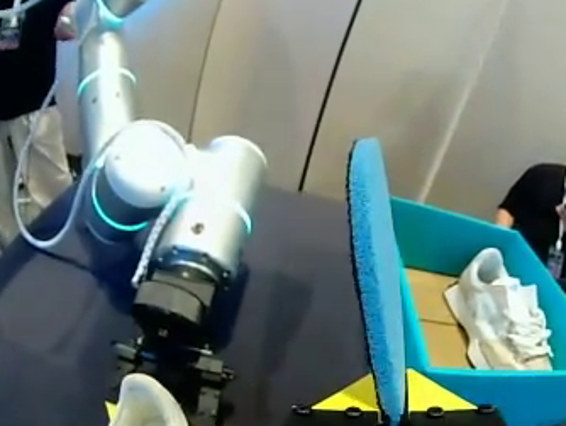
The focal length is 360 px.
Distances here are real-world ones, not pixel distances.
- Distance (the spot at (556, 106), the spot at (158, 89)): 2.09 m
- camera depth of the spot at (261, 9): 1.51 m
- camera-to-spot at (326, 209) distance: 0.81 m
- the spot at (295, 162) to the spot at (261, 9) straight line: 0.76 m
- camera-to-spot at (556, 106) distance: 1.28 m
- depth at the spot at (158, 89): 1.87 m
